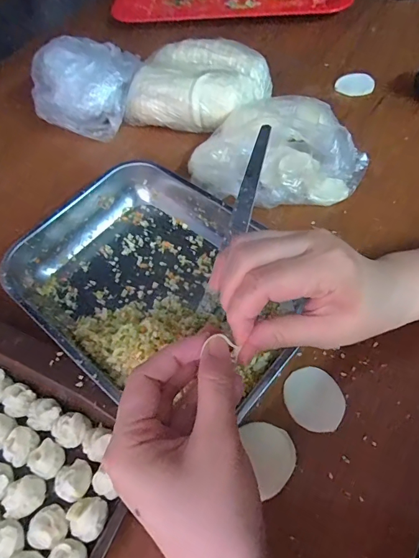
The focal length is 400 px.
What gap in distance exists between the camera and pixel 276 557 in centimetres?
25.8

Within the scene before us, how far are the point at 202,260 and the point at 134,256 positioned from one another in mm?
68

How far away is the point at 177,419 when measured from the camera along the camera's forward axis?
9.62 inches

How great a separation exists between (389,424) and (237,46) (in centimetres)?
43.1

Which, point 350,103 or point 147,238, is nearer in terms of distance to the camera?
point 147,238

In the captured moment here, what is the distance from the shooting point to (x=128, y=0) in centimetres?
69.6

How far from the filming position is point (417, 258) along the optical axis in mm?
286

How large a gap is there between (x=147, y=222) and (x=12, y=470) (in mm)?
247

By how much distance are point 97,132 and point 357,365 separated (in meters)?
0.403

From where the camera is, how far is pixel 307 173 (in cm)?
40.4

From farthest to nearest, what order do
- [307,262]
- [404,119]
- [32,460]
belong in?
1. [404,119]
2. [32,460]
3. [307,262]

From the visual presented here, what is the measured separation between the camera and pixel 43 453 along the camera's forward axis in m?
0.290

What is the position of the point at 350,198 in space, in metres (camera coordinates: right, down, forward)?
(0.144, -0.082, 0.411)

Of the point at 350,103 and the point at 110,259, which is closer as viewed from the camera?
the point at 110,259

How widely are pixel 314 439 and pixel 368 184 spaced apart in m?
0.268

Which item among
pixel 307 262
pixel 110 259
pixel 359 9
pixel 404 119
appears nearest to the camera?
pixel 307 262

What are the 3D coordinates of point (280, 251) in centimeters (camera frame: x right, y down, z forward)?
(4.1, -1.5, 23.0)

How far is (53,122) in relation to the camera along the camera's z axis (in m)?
0.489

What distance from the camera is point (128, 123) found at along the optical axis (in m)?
0.508

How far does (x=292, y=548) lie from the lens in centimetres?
26.2

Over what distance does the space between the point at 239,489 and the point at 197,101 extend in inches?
15.68

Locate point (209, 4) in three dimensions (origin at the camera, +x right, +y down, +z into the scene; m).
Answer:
(0.001, -0.468, 0.686)

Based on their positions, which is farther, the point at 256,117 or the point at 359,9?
the point at 359,9
